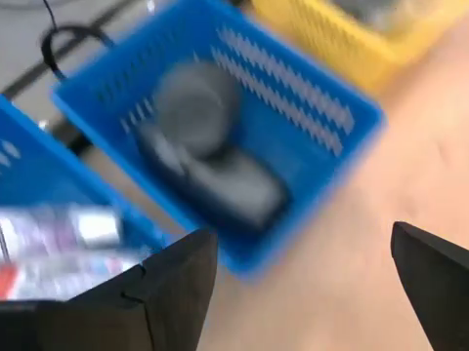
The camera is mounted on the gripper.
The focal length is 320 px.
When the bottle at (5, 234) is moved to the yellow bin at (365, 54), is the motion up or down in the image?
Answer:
up
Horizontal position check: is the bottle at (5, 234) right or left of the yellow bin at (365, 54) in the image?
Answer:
left
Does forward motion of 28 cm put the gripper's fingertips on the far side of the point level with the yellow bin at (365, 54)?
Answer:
yep
